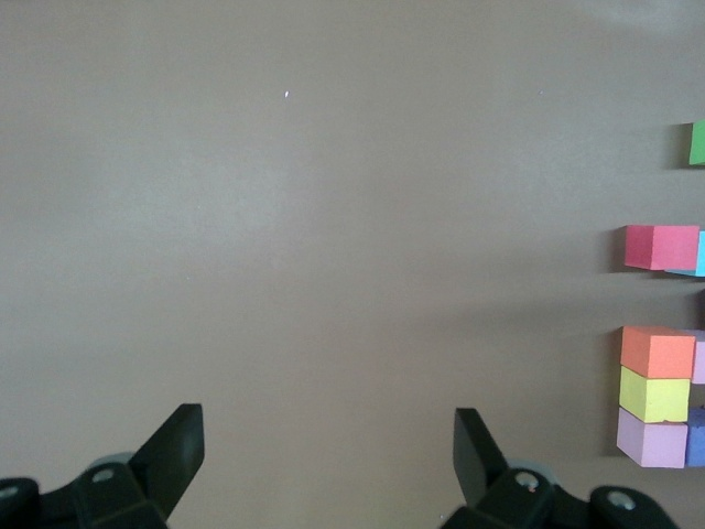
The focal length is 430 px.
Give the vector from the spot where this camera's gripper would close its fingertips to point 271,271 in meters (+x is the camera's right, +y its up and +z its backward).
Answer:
(-0.116, 0.059, -0.474)

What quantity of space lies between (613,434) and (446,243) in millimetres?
396

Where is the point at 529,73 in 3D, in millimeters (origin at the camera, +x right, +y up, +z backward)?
(248, 280, -606)

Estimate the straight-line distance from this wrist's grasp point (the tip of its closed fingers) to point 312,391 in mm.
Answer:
509

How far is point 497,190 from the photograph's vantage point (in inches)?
24.50

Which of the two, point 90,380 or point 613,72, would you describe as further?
point 90,380

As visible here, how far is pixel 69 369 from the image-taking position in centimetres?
65.8

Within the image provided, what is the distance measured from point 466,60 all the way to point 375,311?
386 millimetres

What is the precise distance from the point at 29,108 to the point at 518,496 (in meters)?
0.793

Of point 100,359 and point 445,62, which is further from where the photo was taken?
point 100,359

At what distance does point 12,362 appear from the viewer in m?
0.659

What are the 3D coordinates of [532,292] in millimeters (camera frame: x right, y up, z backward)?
(263, -35, -635)

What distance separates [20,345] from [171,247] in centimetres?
28.7

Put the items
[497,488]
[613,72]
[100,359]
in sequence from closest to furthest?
[497,488] → [613,72] → [100,359]

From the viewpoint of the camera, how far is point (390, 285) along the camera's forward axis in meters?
0.637

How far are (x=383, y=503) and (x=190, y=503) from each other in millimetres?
309

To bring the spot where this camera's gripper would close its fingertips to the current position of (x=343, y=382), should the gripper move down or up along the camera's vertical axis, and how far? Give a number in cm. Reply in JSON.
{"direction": "down", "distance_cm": 11.1}

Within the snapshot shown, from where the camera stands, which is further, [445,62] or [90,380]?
[90,380]

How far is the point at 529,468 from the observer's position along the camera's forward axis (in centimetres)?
10.8

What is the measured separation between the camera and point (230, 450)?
2.183 ft

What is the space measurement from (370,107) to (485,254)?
0.271 m

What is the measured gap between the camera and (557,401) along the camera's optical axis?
0.650 meters

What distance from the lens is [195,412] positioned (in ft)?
0.478

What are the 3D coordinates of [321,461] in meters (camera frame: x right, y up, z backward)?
(-0.055, -0.300, -0.665)

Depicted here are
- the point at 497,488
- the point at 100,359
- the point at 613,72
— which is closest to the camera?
the point at 497,488

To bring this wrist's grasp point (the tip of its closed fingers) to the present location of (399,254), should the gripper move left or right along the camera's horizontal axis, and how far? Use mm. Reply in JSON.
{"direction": "right", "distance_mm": 74}

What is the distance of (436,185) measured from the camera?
62.3 centimetres
